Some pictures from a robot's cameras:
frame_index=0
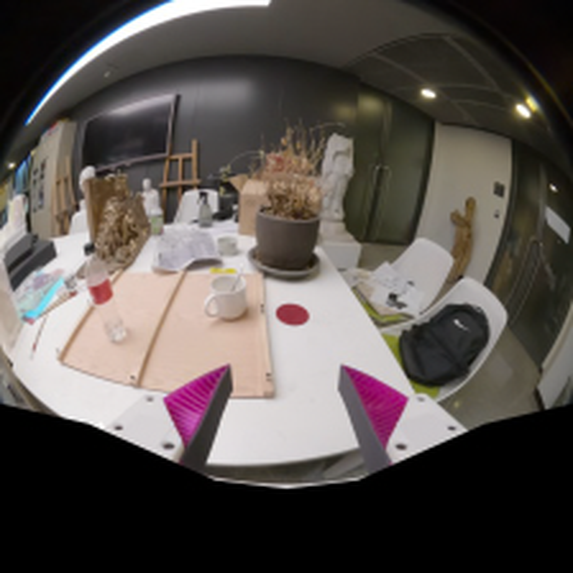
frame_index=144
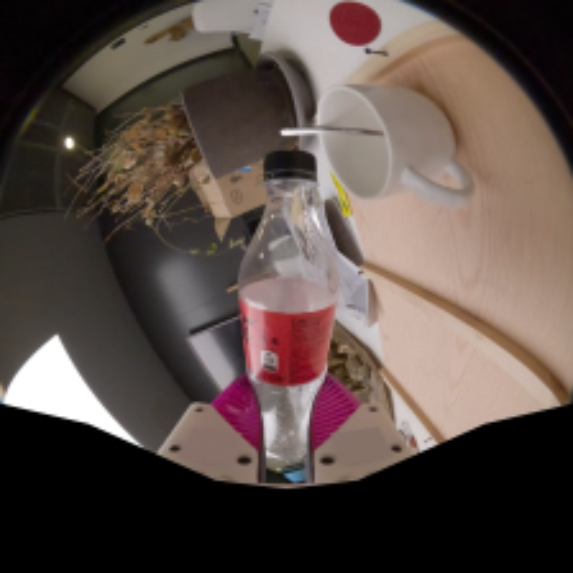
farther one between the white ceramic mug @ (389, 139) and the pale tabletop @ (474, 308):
the pale tabletop
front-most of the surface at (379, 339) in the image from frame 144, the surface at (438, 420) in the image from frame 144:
the surface at (438, 420) in the image from frame 144
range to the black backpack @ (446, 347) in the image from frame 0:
28.1 in
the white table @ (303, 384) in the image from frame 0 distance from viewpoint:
16.2 in
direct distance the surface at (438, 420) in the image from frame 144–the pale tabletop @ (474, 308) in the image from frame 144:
10.1 in
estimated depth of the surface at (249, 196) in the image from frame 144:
26.6 in
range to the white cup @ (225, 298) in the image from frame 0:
19.6 in
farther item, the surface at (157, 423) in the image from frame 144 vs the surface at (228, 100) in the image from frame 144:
the surface at (157, 423) in the image from frame 144
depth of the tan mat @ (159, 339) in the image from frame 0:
17.9 in
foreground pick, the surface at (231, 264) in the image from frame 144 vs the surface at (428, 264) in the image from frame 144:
the surface at (428, 264) in the image from frame 144
